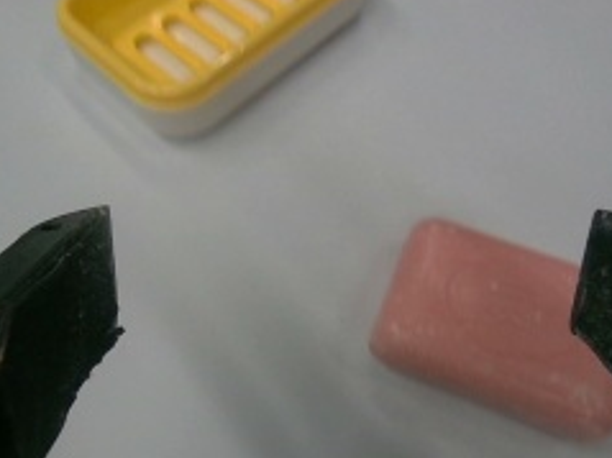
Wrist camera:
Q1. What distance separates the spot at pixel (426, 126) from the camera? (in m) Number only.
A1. 0.252

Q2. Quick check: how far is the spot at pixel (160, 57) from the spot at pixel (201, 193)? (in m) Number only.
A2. 0.074

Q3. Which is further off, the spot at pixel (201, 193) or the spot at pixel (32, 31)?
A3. spot at pixel (32, 31)

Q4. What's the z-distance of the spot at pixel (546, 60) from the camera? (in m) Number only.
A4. 0.269

